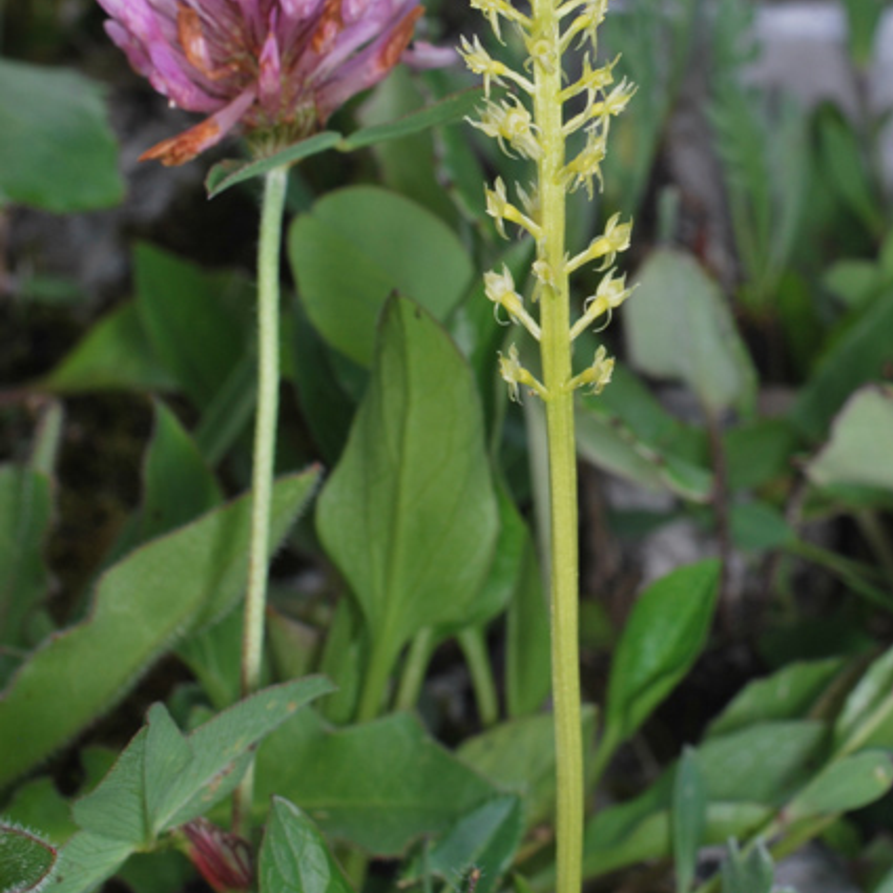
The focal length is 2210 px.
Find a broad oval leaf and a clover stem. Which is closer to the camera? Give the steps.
Broad oval leaf: at (410, 486), depth: about 20.1 cm
Clover stem: at (261, 450), depth: about 17.9 cm
Compare the depths: 17.9 < 20.1
Closer: clover stem
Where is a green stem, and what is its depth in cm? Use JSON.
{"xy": [555, 291], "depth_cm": 16.2}
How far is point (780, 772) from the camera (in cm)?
21.6
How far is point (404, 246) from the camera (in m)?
0.23
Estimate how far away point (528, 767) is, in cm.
21.1
